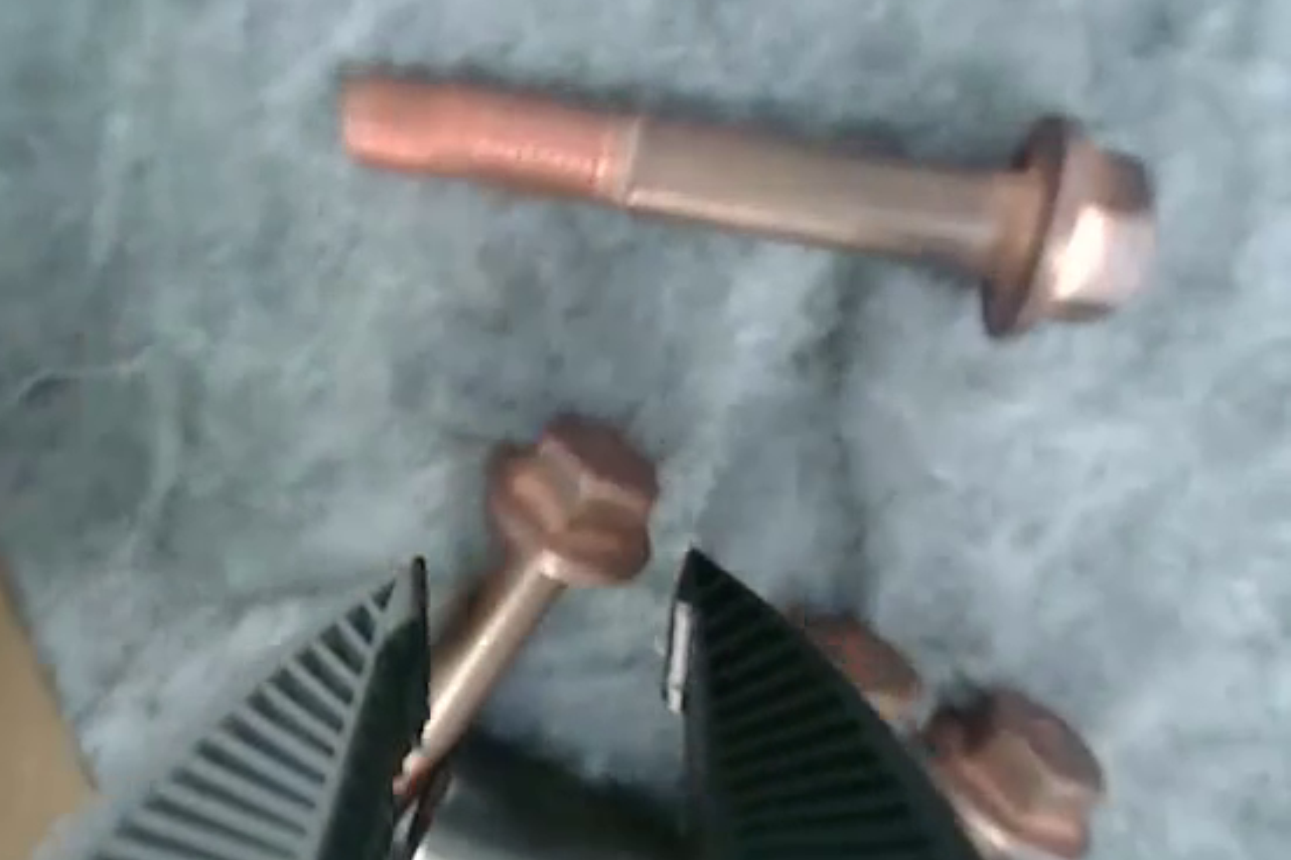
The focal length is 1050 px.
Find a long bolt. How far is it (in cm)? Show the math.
Location: (730, 178)
Edges: (494, 186), (1154, 237)
Size in the image = √((1154 - 494)² + (237 - 186)²) = 662 px
True size ≈ 6.5 cm
Depth = focal length × true size / size in the image = 1050 × 6.5 / 662 = 10.3 cm
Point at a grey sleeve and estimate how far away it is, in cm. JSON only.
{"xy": [529, 856], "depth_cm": 13.6}
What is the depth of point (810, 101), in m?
0.113
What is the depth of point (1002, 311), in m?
0.109
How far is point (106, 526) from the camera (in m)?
0.140
